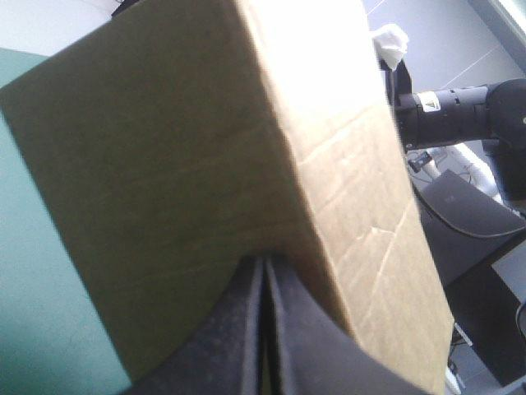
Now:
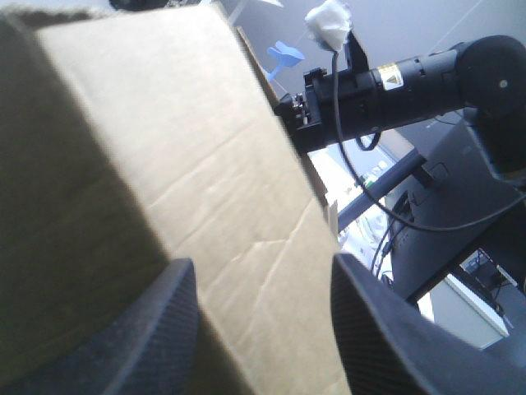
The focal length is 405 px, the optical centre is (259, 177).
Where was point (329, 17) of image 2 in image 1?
[389, 39]
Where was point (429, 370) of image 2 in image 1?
on the gripper
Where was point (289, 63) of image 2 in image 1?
hidden
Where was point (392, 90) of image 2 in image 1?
[430, 113]
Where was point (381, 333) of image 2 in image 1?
on the gripper
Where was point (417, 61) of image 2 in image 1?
[452, 91]
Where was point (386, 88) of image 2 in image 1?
[425, 110]
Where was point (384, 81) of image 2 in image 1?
[423, 104]
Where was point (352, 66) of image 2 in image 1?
[398, 85]
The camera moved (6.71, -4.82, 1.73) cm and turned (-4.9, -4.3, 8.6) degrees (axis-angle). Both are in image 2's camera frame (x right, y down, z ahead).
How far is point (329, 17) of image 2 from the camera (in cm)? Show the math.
Same point in image 1: (389, 39)
Lens distortion: small
Without the rotation = (389, 39) rotated by (4.9, 4.3, -8.6) degrees = (402, -27)
Disparity in x = 402 - 329 = 73 px
Pixels from centre = 402 - 259 = 143 px
Depth = (focal length × move right - pixels from centre × move ahead) / disparity = (405 × 6.71 - 143 × 1.73) / 73 = (2717.55 - 247.39) / 73 = 2470.16 / 73 = 33.8 cm
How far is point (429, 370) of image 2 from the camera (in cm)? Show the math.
Same point in image 1: it moves with the camera, so can't triangulate
Depth by eye ≈ 6.3 cm
